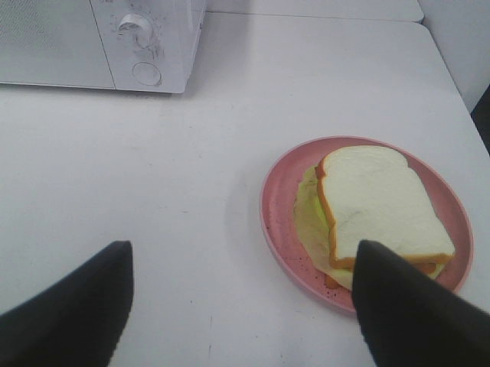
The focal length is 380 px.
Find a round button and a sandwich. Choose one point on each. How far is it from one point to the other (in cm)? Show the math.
Round button: pixel (147, 74), depth ≈ 49.4 cm
Sandwich: pixel (363, 193), depth ≈ 37.1 cm
Difference in the image plane ≈ 28.0 cm
Depth difference = 49.4 - 37.1 = 12.3 cm
Straight-line distance = √(difference in the image plane² + depth difference²) = √(28.0² + 12.3²) = 30.6 cm
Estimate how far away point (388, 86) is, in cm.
56.7
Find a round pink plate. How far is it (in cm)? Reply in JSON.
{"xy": [279, 189], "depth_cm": 42.5}
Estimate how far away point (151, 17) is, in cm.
43.2
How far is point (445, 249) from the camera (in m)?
0.336
